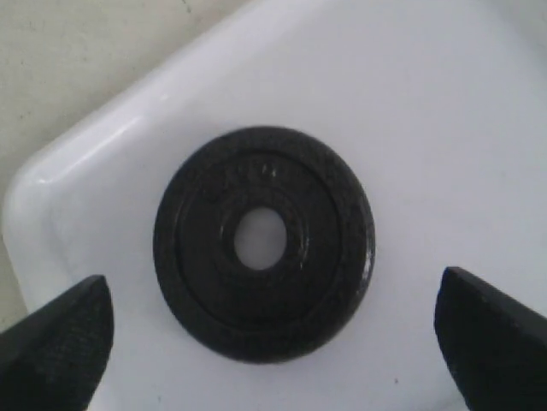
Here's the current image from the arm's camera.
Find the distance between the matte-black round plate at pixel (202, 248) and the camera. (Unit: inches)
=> ~6.8 inches
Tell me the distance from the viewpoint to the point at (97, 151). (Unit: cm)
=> ~20.5 centimeters
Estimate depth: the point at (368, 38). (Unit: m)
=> ~0.190 meters
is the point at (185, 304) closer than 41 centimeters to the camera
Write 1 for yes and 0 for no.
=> 1
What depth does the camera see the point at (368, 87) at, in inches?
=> ~7.3 inches
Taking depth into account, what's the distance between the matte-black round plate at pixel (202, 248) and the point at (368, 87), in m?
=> ~0.100 meters
